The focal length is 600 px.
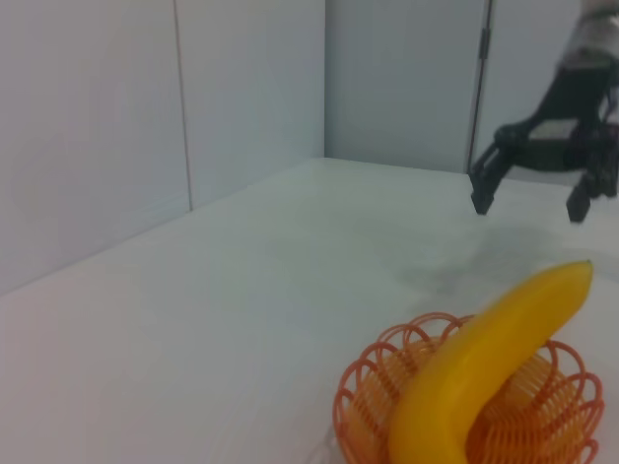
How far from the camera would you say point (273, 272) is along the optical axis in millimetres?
589

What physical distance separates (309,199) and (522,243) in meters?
0.28

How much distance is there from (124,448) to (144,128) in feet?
1.27

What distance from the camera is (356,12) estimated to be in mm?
972

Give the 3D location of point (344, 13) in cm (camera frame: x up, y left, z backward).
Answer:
(35.5, -5.7, -98.1)

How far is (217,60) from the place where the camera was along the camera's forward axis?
0.75 metres

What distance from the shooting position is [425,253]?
2.072 ft

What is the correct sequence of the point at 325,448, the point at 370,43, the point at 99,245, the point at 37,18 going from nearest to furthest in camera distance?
the point at 325,448
the point at 37,18
the point at 99,245
the point at 370,43

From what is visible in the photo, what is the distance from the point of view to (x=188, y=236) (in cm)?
68.0

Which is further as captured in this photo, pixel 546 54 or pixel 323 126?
pixel 323 126

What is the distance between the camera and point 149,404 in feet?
1.28

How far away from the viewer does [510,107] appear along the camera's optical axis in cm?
91.4

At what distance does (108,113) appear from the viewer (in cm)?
60.0

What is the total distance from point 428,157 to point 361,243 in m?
0.39

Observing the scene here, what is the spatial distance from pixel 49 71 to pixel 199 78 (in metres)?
0.22

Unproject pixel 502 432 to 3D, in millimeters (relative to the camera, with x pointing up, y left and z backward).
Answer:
(-114, -109, -344)

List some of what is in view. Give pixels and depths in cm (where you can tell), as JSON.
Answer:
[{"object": "banana", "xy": [488, 370]}, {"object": "basket", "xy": [362, 391], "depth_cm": 34.1}]

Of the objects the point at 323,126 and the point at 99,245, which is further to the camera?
the point at 323,126
